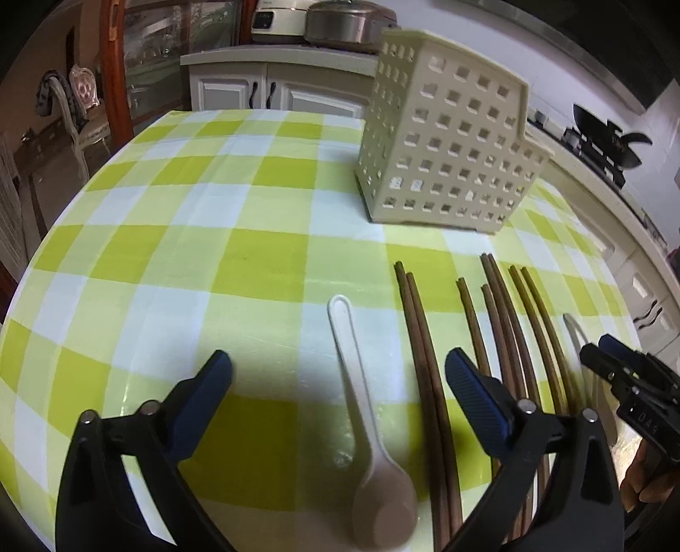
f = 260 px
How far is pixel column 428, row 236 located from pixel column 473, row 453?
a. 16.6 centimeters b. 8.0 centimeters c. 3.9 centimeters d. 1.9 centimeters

a. 16.6 centimeters

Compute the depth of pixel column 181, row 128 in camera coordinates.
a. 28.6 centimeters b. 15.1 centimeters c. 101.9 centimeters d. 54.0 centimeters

a. 28.6 centimeters

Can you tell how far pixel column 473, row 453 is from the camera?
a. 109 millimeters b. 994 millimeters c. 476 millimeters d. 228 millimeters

a. 109 millimeters

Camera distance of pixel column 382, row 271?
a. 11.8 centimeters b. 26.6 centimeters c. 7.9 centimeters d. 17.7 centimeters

d. 17.7 centimeters

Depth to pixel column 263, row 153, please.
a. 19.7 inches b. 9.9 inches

b. 9.9 inches

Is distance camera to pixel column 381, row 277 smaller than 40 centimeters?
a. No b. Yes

b. Yes

